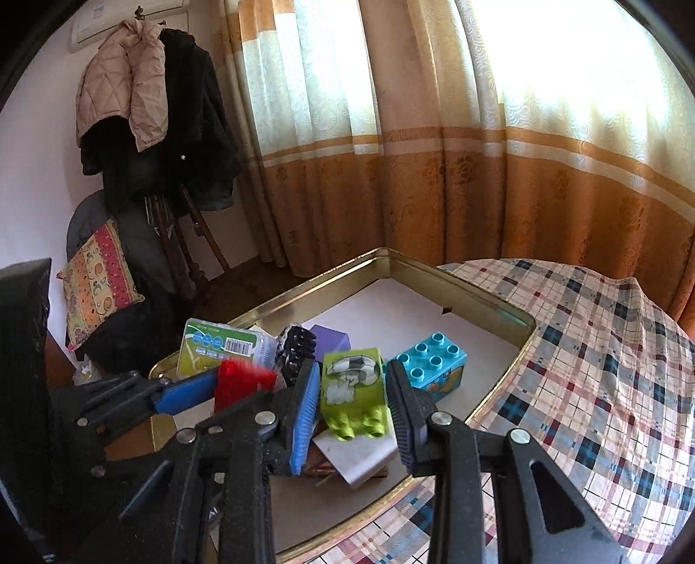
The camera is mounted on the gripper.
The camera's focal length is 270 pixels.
How far is the surface at (317,274) from me, looking through this camera, in millimeters? Format: JSON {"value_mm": 1432}
What is the distance between the cyan brick seen at (431,364) and the white block seen at (356,455), measured point to point, in millimeters? Format: JSON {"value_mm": 75}
I'd like the distance from the camera to the surface at (183,234). [millimeters] Format: JSON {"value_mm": 1222}
